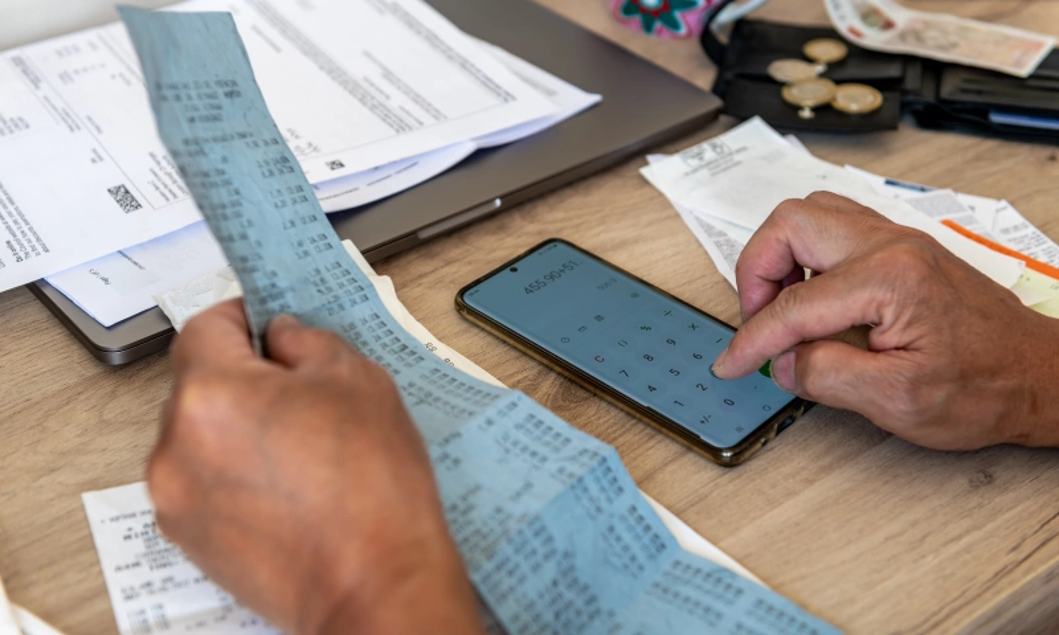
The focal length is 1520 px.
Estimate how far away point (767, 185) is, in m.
0.78
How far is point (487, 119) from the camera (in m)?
0.79
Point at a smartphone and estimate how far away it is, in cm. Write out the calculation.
Location: (630, 347)
Endpoints: (490, 273), (784, 429)
Size in the image = sqrt((784 - 490)^2 + (429 - 273)^2) = 333 px
Physical size: about 14.5 cm
Distance from the camera = focal length * physical size / size in the image = 1520 * 14.5 / 333 = 66.2 cm
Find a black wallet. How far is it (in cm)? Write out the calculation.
Location: (788, 44)
Endpoints: (708, 54), (899, 97)
Size in the image = sqrt((899 - 708)^2 + (97 - 54)^2) = 196 px
Physical size: about 11.1 cm
Distance from the camera = focal length * physical size / size in the image = 1520 * 11.1 / 196 = 86.1 cm
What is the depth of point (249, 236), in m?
0.58
